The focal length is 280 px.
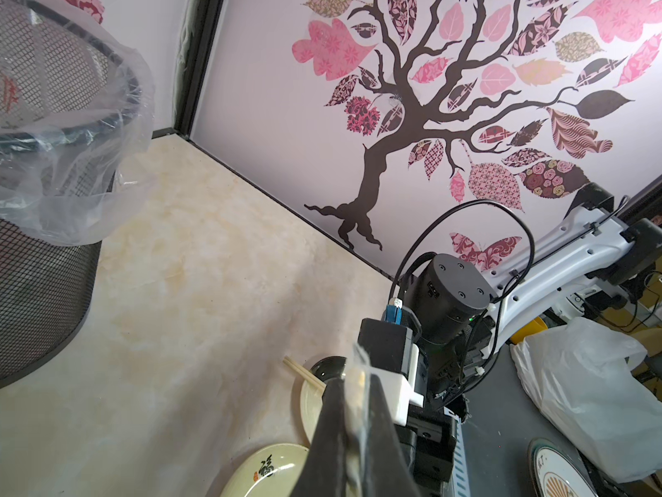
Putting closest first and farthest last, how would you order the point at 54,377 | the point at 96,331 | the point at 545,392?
the point at 54,377, the point at 96,331, the point at 545,392

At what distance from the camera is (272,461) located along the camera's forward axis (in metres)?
0.343

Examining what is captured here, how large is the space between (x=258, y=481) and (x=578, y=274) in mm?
418

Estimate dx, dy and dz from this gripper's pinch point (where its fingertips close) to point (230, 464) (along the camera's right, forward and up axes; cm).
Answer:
(-11.9, 23.3, -18.1)

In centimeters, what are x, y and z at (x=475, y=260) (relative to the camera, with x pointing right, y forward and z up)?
(40.3, 74.9, -3.1)

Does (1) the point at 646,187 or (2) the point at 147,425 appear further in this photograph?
(1) the point at 646,187

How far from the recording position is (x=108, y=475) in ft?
0.927

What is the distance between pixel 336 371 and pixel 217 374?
0.181 metres

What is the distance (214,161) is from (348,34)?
0.422 metres

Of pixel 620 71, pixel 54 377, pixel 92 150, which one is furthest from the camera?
pixel 620 71

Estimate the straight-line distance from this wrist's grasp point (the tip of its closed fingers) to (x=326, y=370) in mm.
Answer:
382

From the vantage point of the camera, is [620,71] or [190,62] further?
[190,62]

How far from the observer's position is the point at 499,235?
698 mm

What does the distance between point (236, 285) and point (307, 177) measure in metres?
0.376

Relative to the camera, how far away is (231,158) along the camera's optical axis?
801 millimetres

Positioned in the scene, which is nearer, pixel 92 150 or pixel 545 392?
pixel 92 150

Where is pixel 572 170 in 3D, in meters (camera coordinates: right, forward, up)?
(0.544, 0.585, 0.165)

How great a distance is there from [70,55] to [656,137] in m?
0.933

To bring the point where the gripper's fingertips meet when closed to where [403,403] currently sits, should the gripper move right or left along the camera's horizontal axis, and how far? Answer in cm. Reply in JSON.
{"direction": "right", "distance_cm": 3.2}

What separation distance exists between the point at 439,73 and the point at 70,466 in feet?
2.536

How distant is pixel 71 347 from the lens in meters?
0.334

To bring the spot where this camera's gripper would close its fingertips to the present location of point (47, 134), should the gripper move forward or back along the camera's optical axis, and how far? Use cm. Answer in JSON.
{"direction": "forward", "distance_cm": 6.2}

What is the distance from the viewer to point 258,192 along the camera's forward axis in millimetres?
721

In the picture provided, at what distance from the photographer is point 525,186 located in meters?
0.626

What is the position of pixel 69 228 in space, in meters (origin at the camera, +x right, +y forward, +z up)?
(-0.180, 0.204, 0.013)

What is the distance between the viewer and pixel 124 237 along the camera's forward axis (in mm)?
455

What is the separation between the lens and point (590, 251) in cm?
28.6
